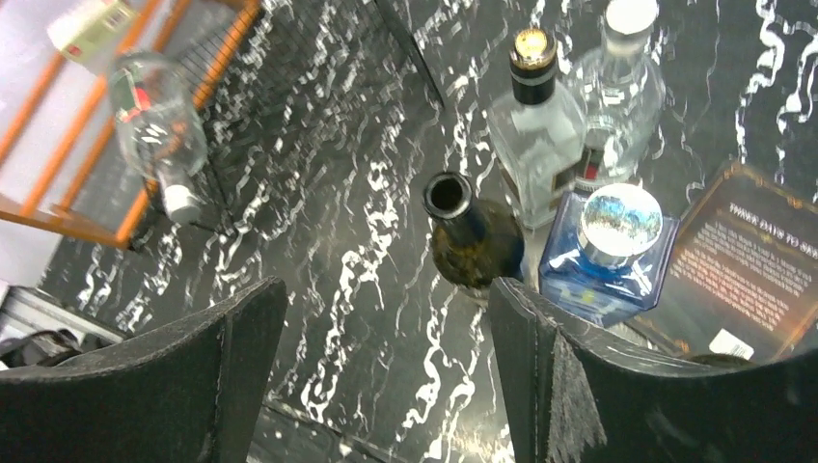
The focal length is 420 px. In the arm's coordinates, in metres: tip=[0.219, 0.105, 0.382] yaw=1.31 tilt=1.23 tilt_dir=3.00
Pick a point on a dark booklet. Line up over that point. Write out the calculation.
Dark booklet: at (737, 308)
Going straight down, the gripper lands at: (501, 352)
Gap right in the image: about 0.238 m
Gap up in the image: about 0.032 m
Image right, in the arm's axes = (cos(yaw), sin(yaw)) = (cos(1.31), sin(1.31)) = (0.258, 0.966)
Image up, in the arm's axes = (-sin(yaw), cos(yaw)) = (-0.966, 0.258)
Move = gap right * image right + gap up * image up = 0.238 * (0.258, 0.966) + 0.032 * (-0.966, 0.258) = (0.030, 0.238) m
Goal = tip + move = (0.219, 0.105) + (0.030, 0.238) = (0.249, 0.343) m
Distance to move = sqrt(0.030^2 + 0.238^2) = 0.240 m
Already lined up (within 0.02 m)? 0.240 >= 0.02, so no
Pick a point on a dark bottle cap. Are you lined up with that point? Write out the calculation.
Dark bottle cap: at (535, 43)
Going straight down, the gripper lands at: (501, 352)
Gap right in the image: about 0.067 m
Gap up in the image: about 0.162 m
Image right, in the arm's axes = (cos(yaw), sin(yaw)) = (cos(1.31), sin(1.31)) = (0.258, 0.966)
Image up, in the arm's axes = (-sin(yaw), cos(yaw)) = (-0.966, 0.258)
Move = gap right * image right + gap up * image up = 0.067 * (0.258, 0.966) + 0.162 * (-0.966, 0.258) = (-0.139, 0.107) m
Goal = tip + move = (0.219, 0.105) + (-0.139, 0.107) = (0.080, 0.212) m
Distance to move = sqrt((-0.139)^2 + 0.107^2) = 0.175 m
Lined up (within 0.02 m)? 0.175 >= 0.02, so no
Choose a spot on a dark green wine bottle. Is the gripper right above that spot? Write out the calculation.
Dark green wine bottle: at (478, 246)
Going straight down, the gripper lands at: (501, 352)
Gap right in the image: about 0.014 m (measured parallel to the ground, though from here the point appears left of the landing spot)
Gap up in the image: about 0.057 m
Image right, in the arm's axes = (cos(yaw), sin(yaw)) = (cos(1.31), sin(1.31)) = (0.258, 0.966)
Image up, in the arm's axes = (-sin(yaw), cos(yaw)) = (-0.966, 0.258)
Move = gap right * image right + gap up * image up = 0.014 * (0.258, 0.966) + 0.057 * (-0.966, 0.258) = (-0.051, 0.028) m
Goal = tip + move = (0.219, 0.105) + (-0.051, 0.028) = (0.168, 0.133) m
Distance to move = sqrt((-0.051)^2 + 0.028^2) = 0.058 m
Lined up (within 0.02 m)? 0.058 >= 0.02, so no
